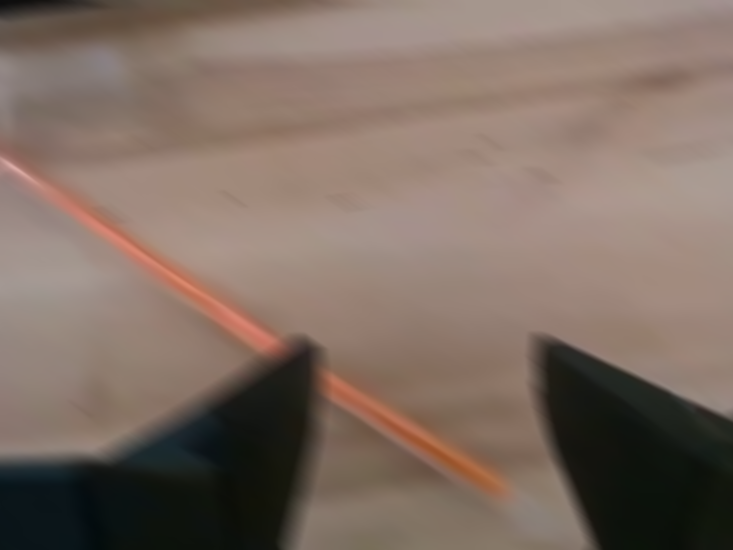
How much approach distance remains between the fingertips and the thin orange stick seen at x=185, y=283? About 4.6cm.
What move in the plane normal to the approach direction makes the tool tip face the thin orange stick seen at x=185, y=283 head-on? Left: 7.3cm, then up: 0.2cm.
